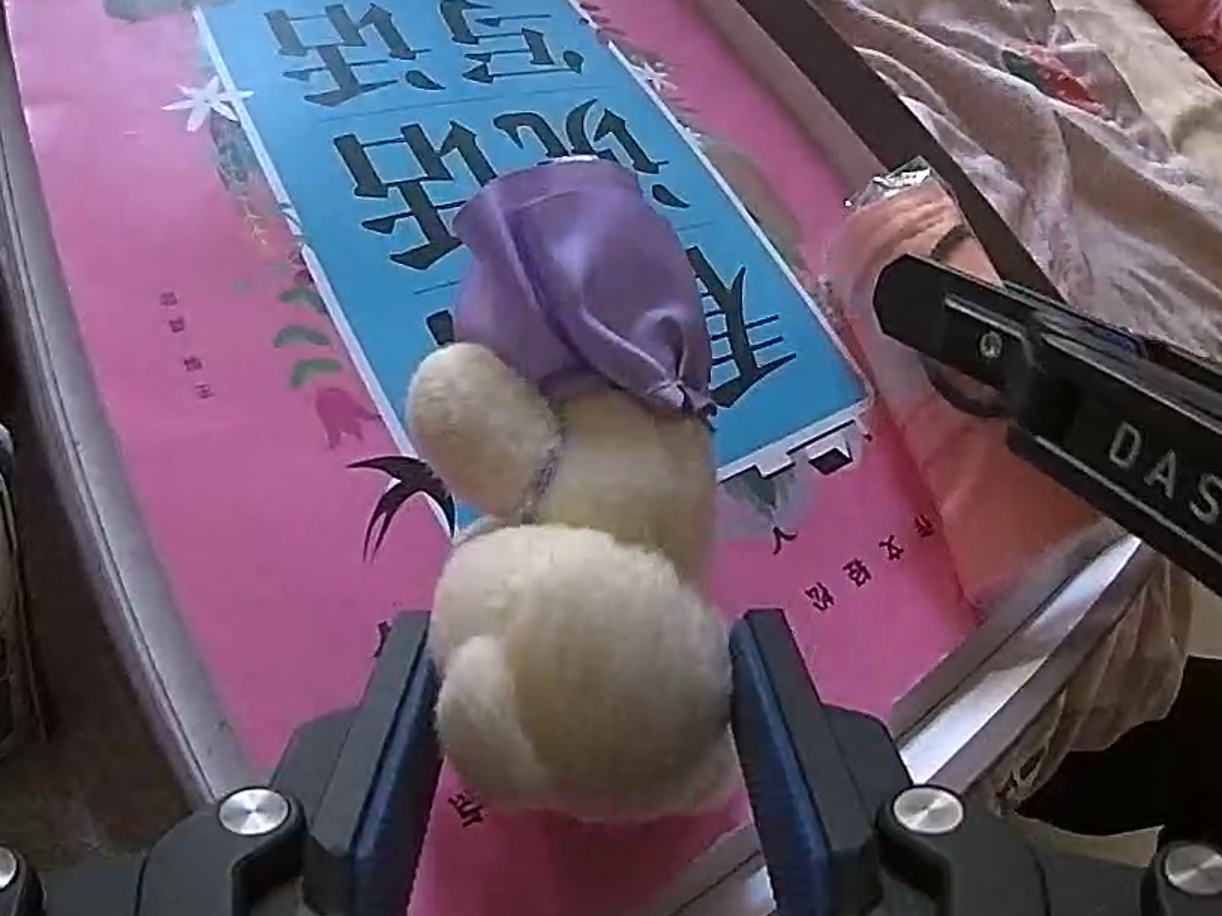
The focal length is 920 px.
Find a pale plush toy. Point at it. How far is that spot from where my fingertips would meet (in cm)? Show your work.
Where the fingertips would meet: at (594, 640), depth: about 13.1 cm
Pale plush toy: at (575, 633), depth: about 10.3 cm
Forward = object depth - fingertip depth = 10.3 - 13.1 = -2.8 cm
Right of the fingertips: about -0.2 cm
Down from the fingertips: about -0.8 cm
Distance = sqrt(forward^2 + right^2 + down^2) = sqrt((-2.8)^2 + (-0.2)^2 + (-0.8)^2) = 2.9 cm
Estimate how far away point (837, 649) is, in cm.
17.1
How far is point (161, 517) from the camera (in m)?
0.134
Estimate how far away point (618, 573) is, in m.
0.109
